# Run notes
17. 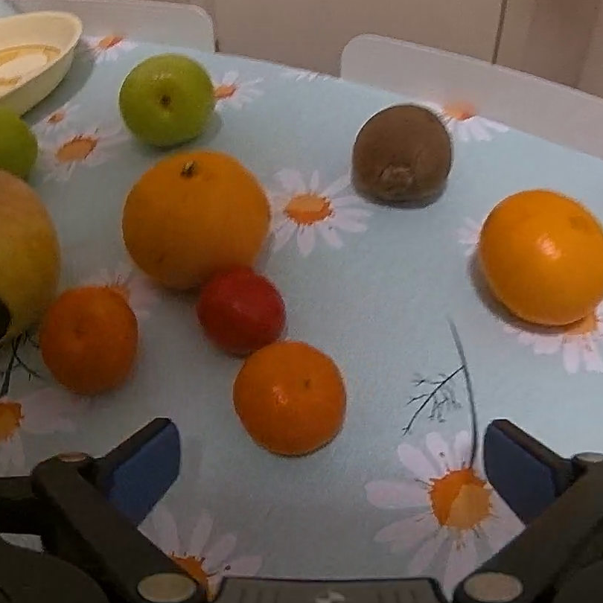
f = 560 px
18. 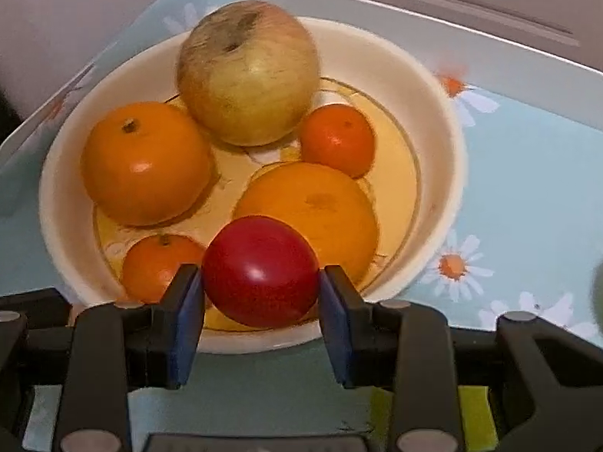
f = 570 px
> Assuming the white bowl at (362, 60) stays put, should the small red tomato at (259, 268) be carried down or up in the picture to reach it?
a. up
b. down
a
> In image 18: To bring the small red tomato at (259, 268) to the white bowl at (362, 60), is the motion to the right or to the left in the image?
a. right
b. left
a
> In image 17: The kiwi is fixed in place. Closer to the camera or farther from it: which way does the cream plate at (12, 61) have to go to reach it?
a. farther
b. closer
b
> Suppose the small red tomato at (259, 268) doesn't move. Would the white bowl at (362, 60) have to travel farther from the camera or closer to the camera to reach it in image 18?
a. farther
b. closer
b
